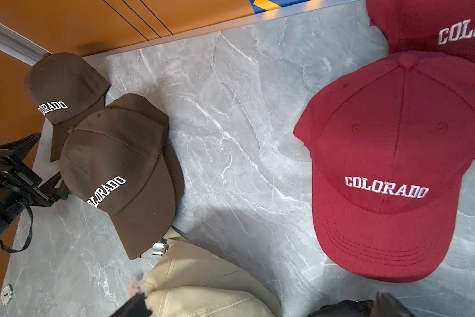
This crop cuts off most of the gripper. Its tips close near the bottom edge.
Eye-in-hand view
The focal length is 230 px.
Relative to my fingers, the brown cap at x=121, y=171 is on my left.
The approach depth from the fingertips to the brown cap at x=121, y=171 is about twenty-seven centimetres.
